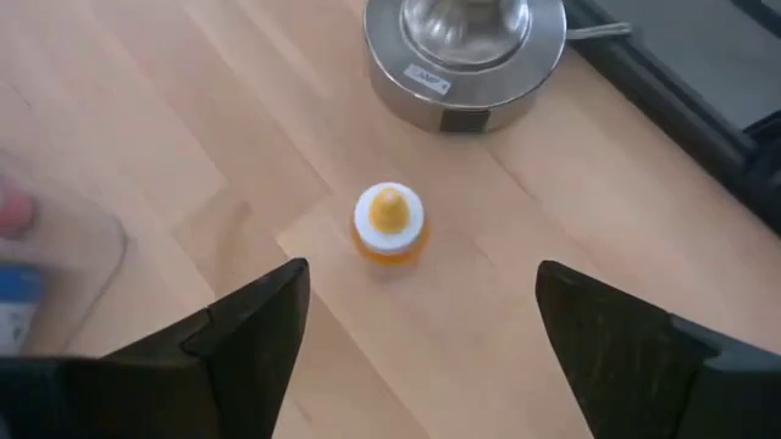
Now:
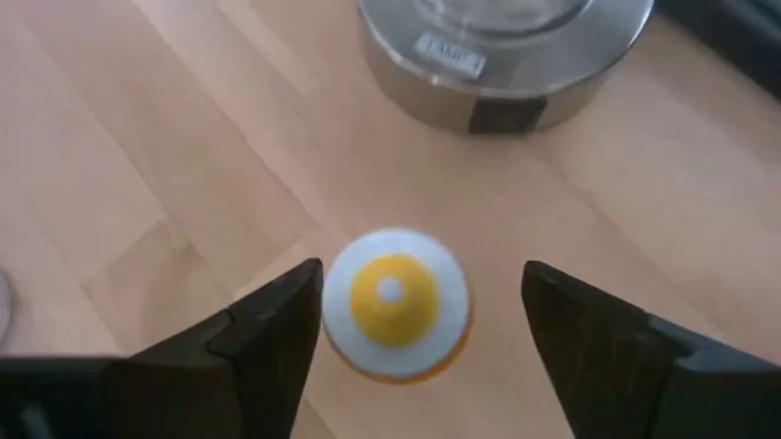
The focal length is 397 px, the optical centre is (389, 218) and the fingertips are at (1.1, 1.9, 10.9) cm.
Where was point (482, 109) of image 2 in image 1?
[448, 116]
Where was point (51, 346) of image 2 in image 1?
[153, 271]
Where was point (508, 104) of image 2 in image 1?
[465, 113]
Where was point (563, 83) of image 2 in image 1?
[502, 101]
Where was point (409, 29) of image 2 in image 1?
[400, 59]
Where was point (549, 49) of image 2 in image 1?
[494, 77]
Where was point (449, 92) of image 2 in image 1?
[426, 104]
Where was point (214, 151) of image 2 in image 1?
[257, 136]
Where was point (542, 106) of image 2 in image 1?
[488, 115]
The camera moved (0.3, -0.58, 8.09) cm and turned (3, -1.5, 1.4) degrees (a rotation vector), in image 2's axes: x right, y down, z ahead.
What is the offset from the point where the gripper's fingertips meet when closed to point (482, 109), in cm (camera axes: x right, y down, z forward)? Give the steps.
Same point in image 1: (448, 116)
Lens distortion: small
Without the rotation = (448, 116) rotated by (-3, 1.5, -1.4) degrees = (456, 136)
Parallax in y = 136 - 109 = 27 px
Pixels from centre = 136 - 218 = -82 px
Depth = (focal length * move down - pixels from centre * move ahead) / parallax = (397 * (-0.58) - (-82) * 8.09) / 27 = (-230.26 - (-663.38)) / 27 = 433.12 / 27 = 16.0 cm
Right of the camera = (x - centre x) * depth / focal length = (482 - 389) * 16.0 / 397 = 3.7 cm
Down from the camera = (y - centre y) * depth / focal length = (109 - 218) * 16.0 / 397 = -4.4 cm
Offset = (right, down, depth) - fingertips = (3.7, -4.4, 16.0) - (1.1, 1.9, 10.9) = (2.6, -6.3, 5.1) cm
Would the fingertips close on that exact spot? no
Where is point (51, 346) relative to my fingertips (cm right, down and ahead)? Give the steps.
Same point in image 1: (153, 271)
Lens distortion: small
Without the rotation = (153, 271) rotated by (-3, 1.5, -1.4) degrees = (166, 297)
Parallax in x = 166 - 51 = 115 px
Pixels from centre = 166 - 389 = -223 px
Depth = (focal length * move right - pixels from centre * move ahead) / parallax = (397 * 0.3 - (-223) * 8.09) / 115 = (119.1 - (-1804.07)) / 115 = 1923.17 / 115 = 16.7 cm
Right of the camera ≈ -14.4 cm
Down from the camera ≈ 5.5 cm
Offset = (right, down, depth) - fingertips = (-14.4, 5.5, 16.7) - (1.1, 1.9, 10.9) = (-15.5, 3.6, 5.8) cm
Would the fingertips close on that exact spot? no
